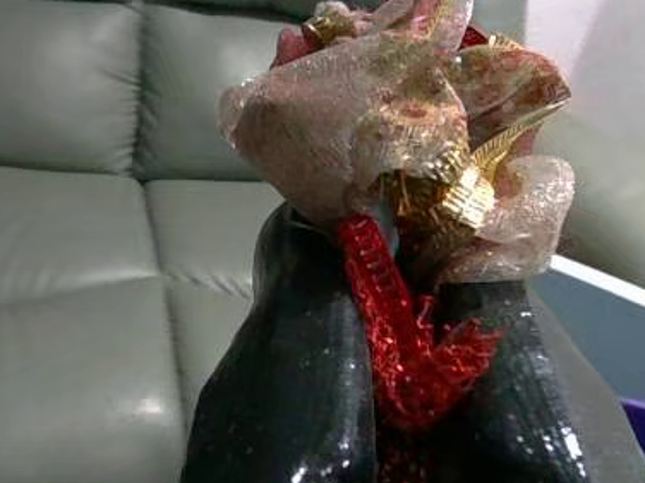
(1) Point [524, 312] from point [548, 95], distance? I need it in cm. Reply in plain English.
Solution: approx 2.4 cm
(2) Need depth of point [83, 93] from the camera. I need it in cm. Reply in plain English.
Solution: Maybe 91.9 cm.
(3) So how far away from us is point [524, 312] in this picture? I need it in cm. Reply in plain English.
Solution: Estimated at 6.5 cm.
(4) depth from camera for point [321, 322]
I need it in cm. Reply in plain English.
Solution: Point [321, 322] sits about 6.2 cm away.
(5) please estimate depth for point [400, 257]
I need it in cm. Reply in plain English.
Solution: Estimated at 7.2 cm.
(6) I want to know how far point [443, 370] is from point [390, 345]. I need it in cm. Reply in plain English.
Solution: Best guess: 0.5 cm.
